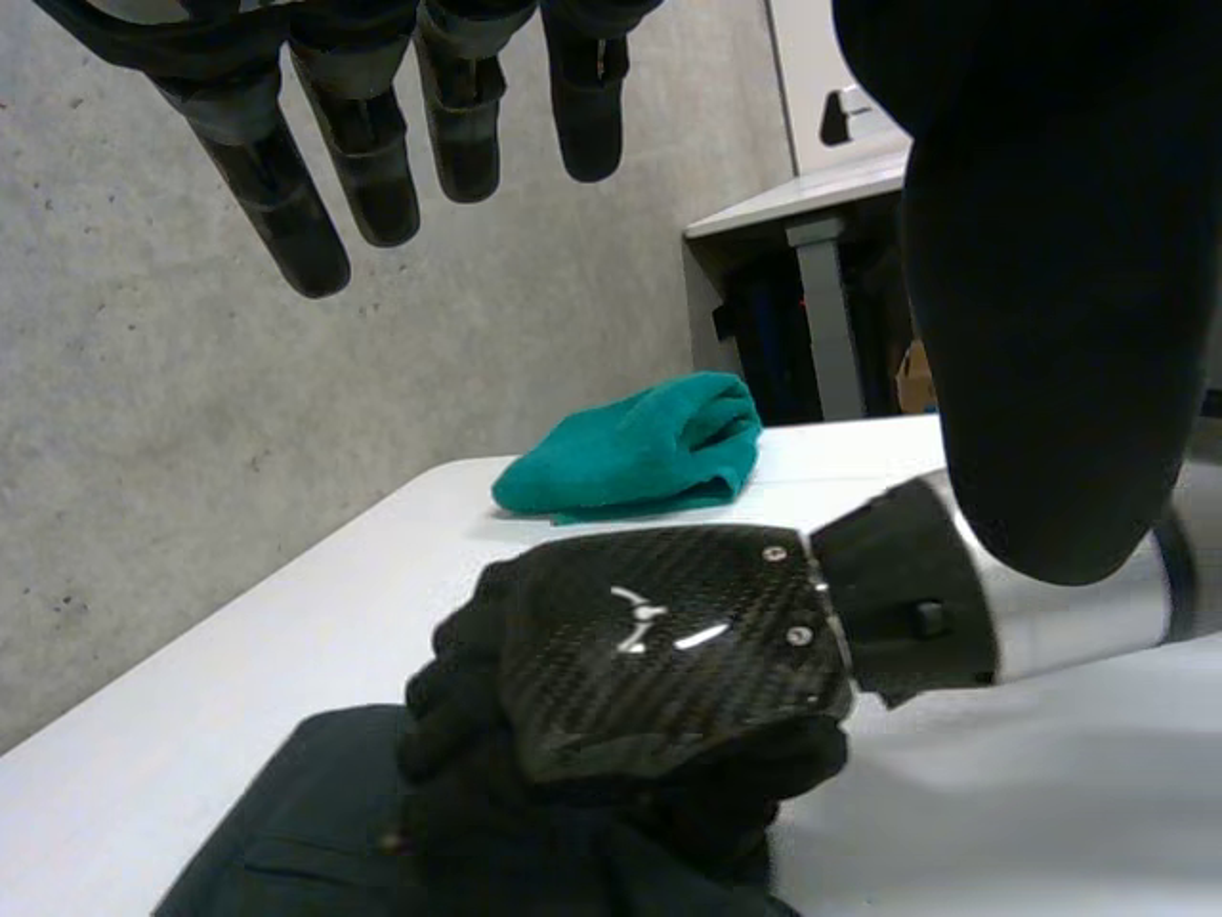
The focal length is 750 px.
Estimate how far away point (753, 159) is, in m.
2.19
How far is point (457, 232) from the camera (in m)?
1.03
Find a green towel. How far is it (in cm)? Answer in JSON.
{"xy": [673, 447], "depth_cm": 58.7}
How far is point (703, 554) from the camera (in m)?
0.24
